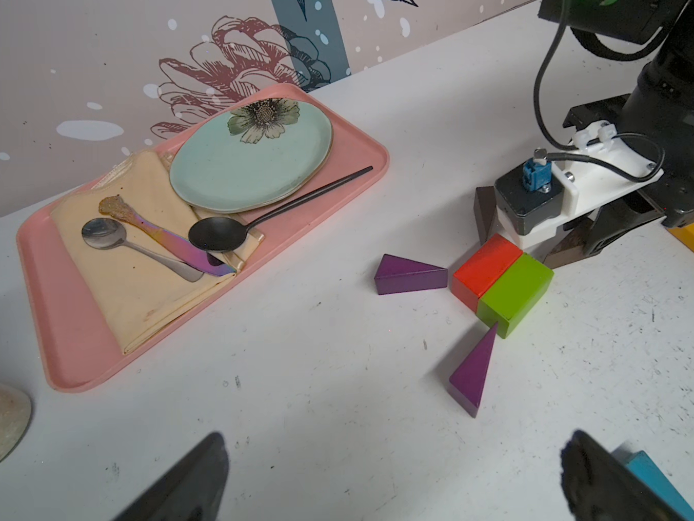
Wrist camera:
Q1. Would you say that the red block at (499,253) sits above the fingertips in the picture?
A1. Yes

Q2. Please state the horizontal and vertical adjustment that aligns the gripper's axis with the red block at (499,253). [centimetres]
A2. 9.2 centimetres right, 4.9 centimetres down

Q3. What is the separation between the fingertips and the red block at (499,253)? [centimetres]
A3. ~22.8 centimetres

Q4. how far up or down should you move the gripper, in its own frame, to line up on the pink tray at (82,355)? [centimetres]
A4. 13.2 centimetres down

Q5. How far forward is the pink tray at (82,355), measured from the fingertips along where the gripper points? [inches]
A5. ~6.9 inches

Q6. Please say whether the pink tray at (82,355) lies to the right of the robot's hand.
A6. No

